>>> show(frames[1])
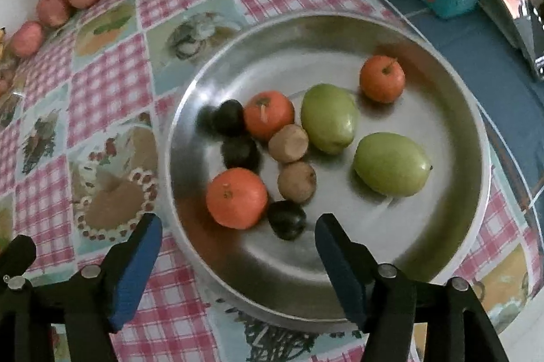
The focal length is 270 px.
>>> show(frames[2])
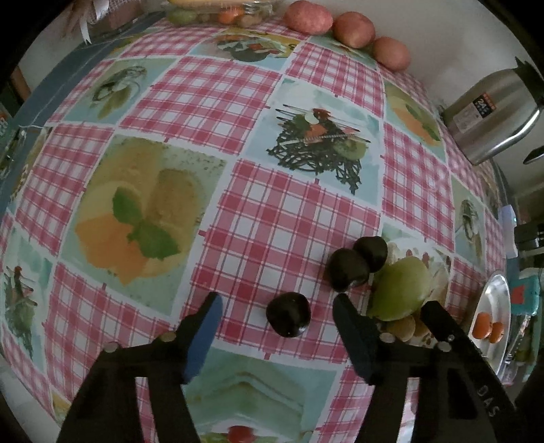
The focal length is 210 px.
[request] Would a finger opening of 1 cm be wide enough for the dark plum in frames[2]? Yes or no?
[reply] no
